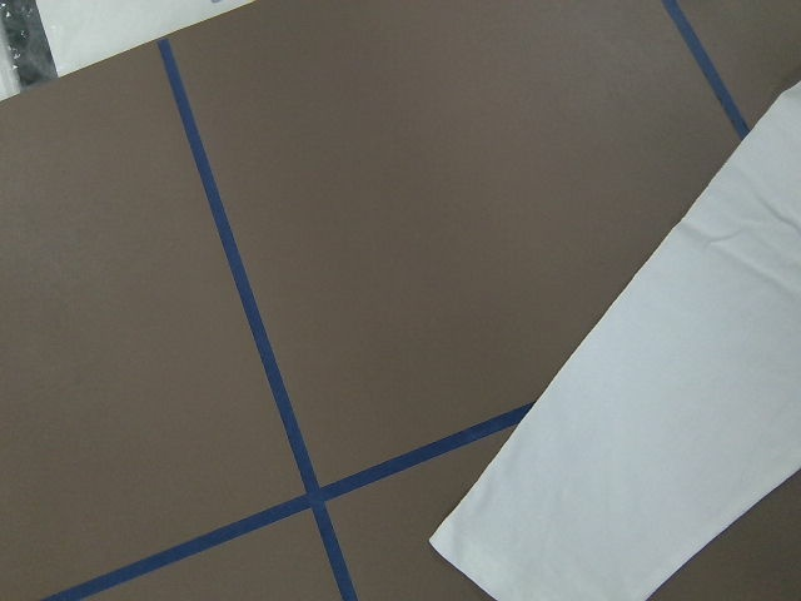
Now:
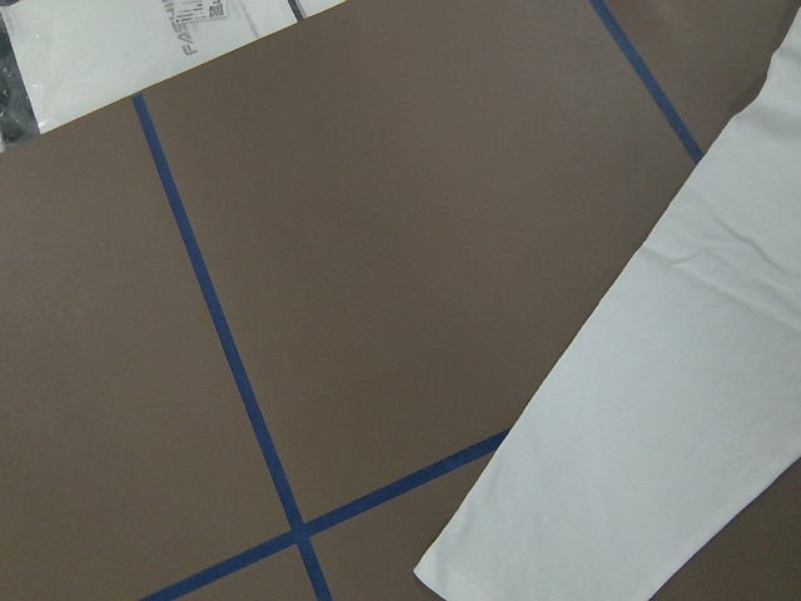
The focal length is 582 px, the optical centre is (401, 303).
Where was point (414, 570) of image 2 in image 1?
[430, 539]
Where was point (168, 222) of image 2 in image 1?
[190, 173]
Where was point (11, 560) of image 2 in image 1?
[21, 509]
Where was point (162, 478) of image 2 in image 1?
[176, 434]
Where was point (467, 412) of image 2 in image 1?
[491, 383]
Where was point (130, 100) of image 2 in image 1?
[155, 45]
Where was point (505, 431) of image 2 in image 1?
[528, 404]
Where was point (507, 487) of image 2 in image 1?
[528, 461]
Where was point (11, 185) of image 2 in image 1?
[29, 128]
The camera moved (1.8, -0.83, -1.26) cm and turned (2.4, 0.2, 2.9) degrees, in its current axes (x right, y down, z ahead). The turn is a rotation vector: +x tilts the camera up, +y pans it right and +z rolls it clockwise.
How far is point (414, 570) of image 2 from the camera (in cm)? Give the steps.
In image 1: (430, 539)
Lens distortion: small
With the camera's turn undone = (430, 539) rotated by (-2.4, -0.2, -2.9) degrees = (441, 566)
Disparity in x = 441 - 414 = 27 px
Pixels from centre = 441 - 401 = 40 px
Depth = (focal length · move right - pixels from centre · move ahead) / disparity = (582 · 1.8 - 40 · (-1.26)) / 27 = (1047.6 - (-50.4)) / 27 = 1098 / 27 = 40.7 cm
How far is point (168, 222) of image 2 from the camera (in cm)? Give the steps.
In image 1: (190, 173)
Lens distortion: small
With the camera's turn undone = (190, 173) rotated by (-2.4, -0.2, -2.9) degrees = (184, 209)
Disparity in x = 184 - 168 = 16 px
Pixels from centre = 184 - 401 = -217 px
Depth = (focal length · move right - pixels from centre · move ahead) / disparity = (582 · 1.8 - (-217) · (-1.26)) / 16 = (1047.6 - 273.42) / 16 = 774.18 / 16 = 48.4 cm
